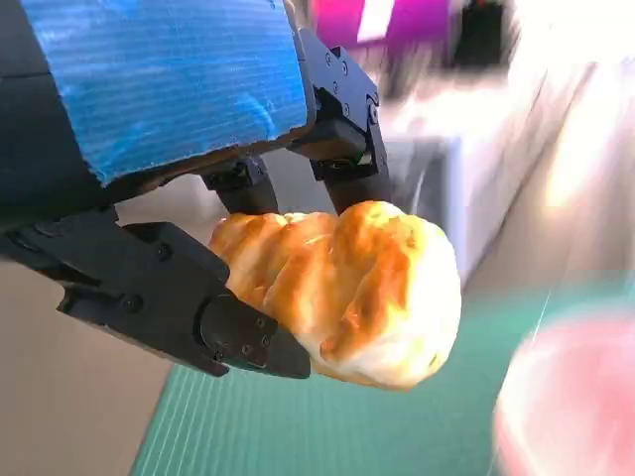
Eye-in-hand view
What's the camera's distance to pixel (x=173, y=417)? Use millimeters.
347 millimetres.
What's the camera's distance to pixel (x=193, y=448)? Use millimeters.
315 millimetres.
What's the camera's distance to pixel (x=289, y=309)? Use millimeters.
123 millimetres.
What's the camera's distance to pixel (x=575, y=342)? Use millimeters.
245 millimetres.
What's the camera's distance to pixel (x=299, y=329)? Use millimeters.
123 millimetres.
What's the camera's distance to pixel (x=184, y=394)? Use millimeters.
371 millimetres.
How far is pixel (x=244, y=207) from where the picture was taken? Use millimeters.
160 millimetres.
